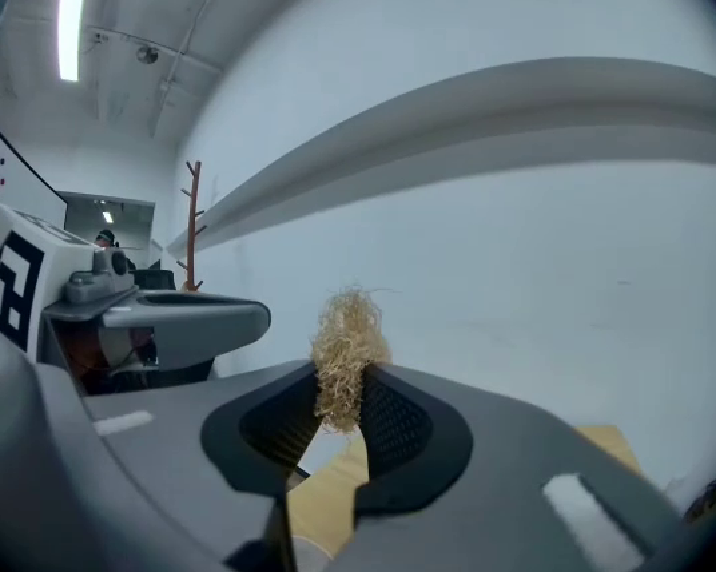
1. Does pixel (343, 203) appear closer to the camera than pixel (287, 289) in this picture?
yes
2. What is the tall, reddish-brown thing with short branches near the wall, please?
It looks like a wooden coat stand.
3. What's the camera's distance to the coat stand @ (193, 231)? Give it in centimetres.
78.9
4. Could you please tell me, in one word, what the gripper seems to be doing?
Holding.
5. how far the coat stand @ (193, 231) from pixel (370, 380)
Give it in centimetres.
111.6
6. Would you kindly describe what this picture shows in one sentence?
A grey gripper with black fingers holds a tangled bundle of straw-coloured fibres in a white-walled room, with another gripper-like device and a person in the background on the left.
